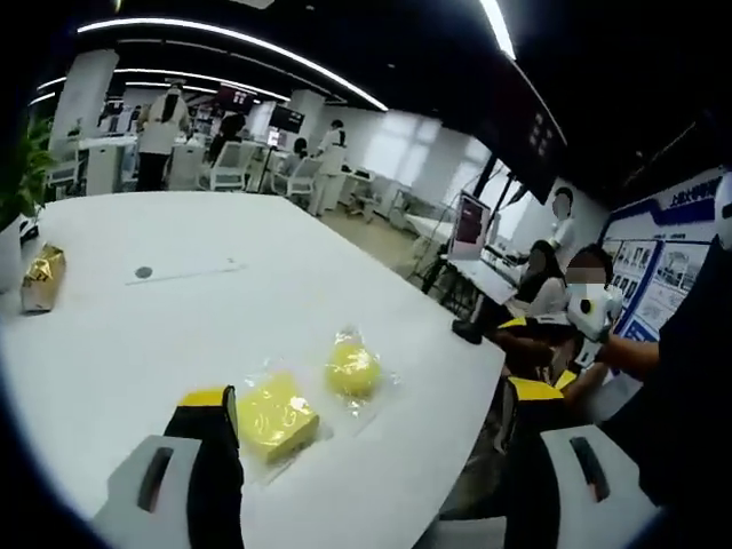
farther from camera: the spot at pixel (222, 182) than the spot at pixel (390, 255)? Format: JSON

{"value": false}

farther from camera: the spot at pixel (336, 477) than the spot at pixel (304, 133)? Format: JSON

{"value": false}

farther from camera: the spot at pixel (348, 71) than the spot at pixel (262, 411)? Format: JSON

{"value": true}

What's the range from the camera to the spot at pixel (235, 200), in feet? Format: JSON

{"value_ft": 2.7}

